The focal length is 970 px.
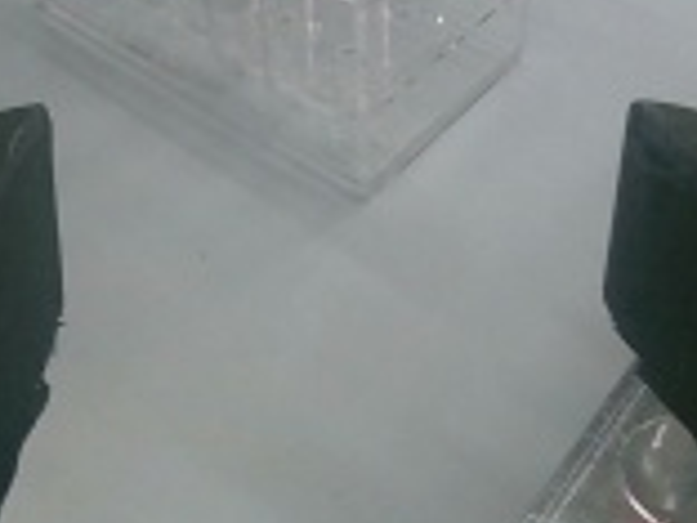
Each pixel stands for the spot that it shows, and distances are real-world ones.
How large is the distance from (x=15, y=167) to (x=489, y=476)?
16.8cm

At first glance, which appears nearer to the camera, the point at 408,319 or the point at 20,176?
the point at 20,176

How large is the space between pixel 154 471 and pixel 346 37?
116mm

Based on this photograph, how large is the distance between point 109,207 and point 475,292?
0.107 metres

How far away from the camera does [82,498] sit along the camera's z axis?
22.4 cm

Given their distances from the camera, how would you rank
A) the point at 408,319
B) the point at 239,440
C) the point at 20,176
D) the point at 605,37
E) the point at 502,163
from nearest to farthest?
the point at 20,176
the point at 239,440
the point at 408,319
the point at 502,163
the point at 605,37

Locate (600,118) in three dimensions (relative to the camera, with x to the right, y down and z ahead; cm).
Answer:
(7.6, -4.4, 30.1)

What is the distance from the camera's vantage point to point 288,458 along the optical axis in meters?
0.231

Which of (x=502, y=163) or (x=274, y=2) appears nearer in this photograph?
(x=274, y=2)

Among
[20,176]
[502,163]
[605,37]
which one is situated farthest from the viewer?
[605,37]

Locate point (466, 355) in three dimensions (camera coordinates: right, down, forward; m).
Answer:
(0.029, 0.023, 0.249)

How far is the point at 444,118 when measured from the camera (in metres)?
0.296

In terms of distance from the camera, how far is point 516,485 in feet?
0.748

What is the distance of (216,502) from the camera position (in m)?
0.224

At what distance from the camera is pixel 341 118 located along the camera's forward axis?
0.910 feet

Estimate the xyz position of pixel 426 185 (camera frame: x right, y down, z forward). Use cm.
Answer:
(2.2, -2.2, 28.5)

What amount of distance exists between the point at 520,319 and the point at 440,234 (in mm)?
34

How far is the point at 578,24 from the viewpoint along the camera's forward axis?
329 mm

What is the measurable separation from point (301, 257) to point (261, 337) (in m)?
0.028

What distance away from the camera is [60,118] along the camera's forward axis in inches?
11.89

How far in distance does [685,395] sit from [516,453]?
0.470ft

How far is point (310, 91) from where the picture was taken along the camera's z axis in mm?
277

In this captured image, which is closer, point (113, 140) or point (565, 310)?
point (565, 310)
